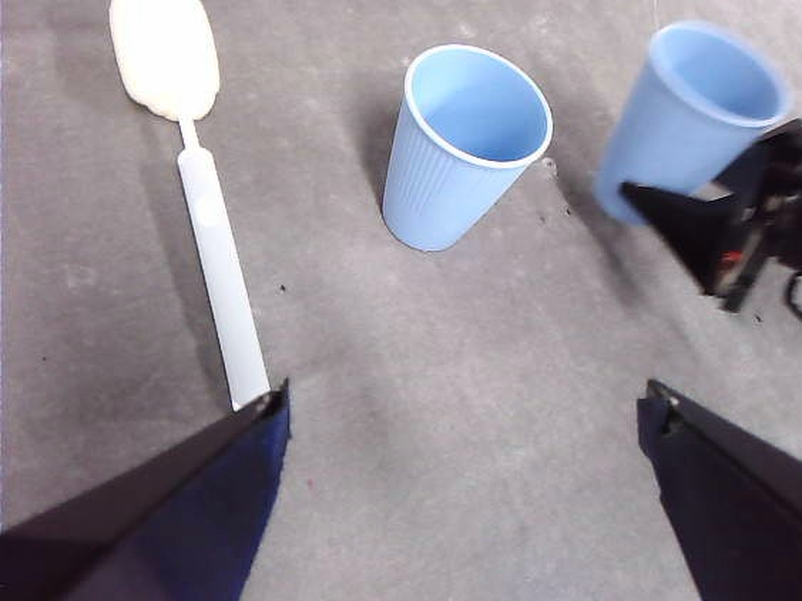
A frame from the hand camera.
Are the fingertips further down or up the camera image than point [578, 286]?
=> Down.
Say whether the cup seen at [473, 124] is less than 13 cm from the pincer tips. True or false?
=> False.
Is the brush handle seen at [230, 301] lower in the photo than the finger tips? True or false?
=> False.
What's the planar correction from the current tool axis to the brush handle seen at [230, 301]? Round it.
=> Left by 12 cm, then down by 6 cm.
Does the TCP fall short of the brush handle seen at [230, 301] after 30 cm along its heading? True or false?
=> False.
